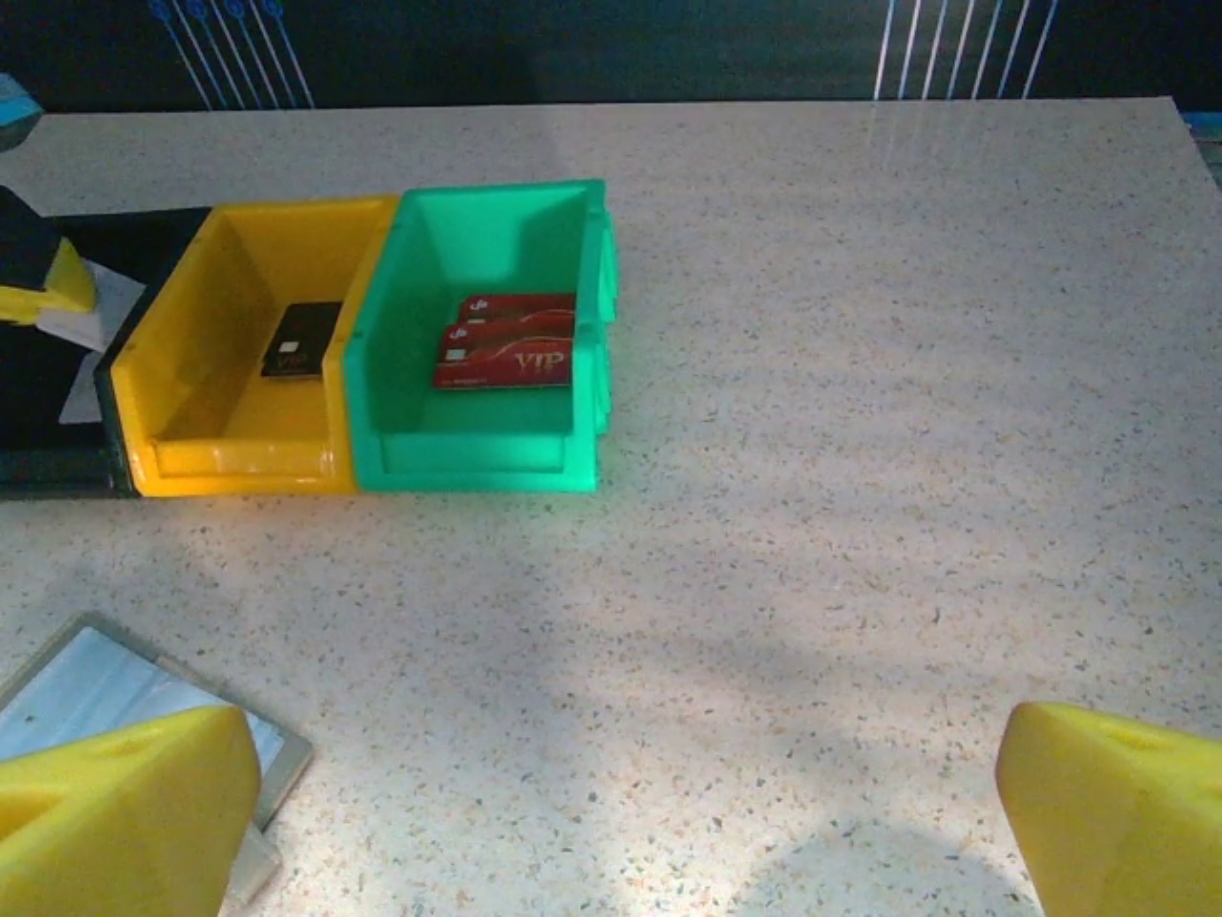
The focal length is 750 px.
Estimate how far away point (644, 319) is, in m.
0.465
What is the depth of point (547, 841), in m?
0.292
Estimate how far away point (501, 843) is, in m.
0.293
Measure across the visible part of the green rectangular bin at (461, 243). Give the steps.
Real span ≈ 12.5 cm
Edges: (352, 335), (604, 335)
Span in the image = 604 - 352 = 252 px
